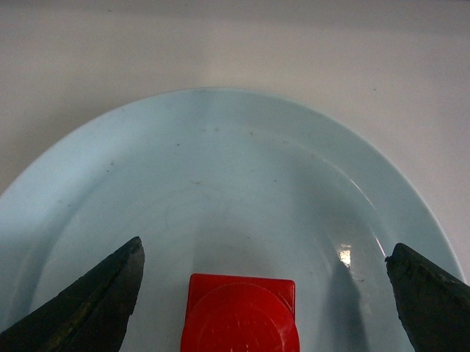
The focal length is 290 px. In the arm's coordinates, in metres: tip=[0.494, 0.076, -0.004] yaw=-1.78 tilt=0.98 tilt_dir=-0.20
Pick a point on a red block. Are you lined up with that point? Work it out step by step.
Red block: pixel (241, 314)
Spot straight below the gripper: (264, 257)
Gap right in the picture ≈ -0.009 m
Gap up in the picture ≈ -0.022 m
Picture right, in the arm's axes = (cos(yaw), sin(yaw)) = (cos(-1.78), sin(-1.78)) = (-0.208, -0.978)
Picture up, in the arm's axes = (-sin(yaw), cos(yaw)) = (0.978, -0.208)
Move = gap right × picture right + gap up × picture up = -0.009 × (-0.208, -0.978) + (-0.022) × (0.978, -0.208) = (-0.020, 0.013) m
Target = tip + move = (0.494, 0.076) + (-0.020, 0.013) = (0.474, 0.089) m
Distance to move = √((-0.020)² + 0.013²) = 0.024 m
Lined up (within 0.02 m)? 0.024 ≥ 0.02, so no
